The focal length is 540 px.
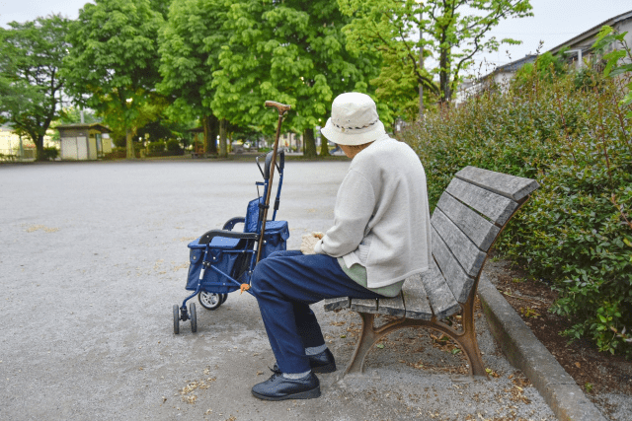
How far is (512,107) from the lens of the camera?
563 centimetres

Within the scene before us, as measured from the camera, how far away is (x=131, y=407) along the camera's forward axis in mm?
2953

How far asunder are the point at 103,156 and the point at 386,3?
40132 mm

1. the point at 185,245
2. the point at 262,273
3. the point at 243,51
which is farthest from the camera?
the point at 243,51

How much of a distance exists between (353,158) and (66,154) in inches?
2067

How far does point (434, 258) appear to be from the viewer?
3.84 meters

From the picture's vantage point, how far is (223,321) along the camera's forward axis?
433 cm

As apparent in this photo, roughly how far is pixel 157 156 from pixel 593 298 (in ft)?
192

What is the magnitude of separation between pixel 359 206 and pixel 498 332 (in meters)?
1.60

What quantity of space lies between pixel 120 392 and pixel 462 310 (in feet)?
6.65

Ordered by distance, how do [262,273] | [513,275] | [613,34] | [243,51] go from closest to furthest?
[613,34] < [262,273] < [513,275] < [243,51]

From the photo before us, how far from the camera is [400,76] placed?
2431cm

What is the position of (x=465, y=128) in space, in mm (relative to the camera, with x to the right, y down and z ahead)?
(1759, -964, 6297)

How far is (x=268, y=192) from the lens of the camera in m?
3.81

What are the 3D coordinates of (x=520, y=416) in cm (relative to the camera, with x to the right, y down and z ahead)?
(103, 104, 269)

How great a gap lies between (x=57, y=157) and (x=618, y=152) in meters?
55.4

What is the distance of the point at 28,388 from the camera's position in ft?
10.5

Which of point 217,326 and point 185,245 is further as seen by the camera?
point 185,245

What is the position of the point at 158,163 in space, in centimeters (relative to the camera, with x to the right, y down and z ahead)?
(-1109, -334, 3772)

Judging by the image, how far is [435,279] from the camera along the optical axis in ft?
11.0

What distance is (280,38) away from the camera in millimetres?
33031

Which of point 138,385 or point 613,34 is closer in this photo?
point 613,34

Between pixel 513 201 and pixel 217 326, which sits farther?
pixel 217 326
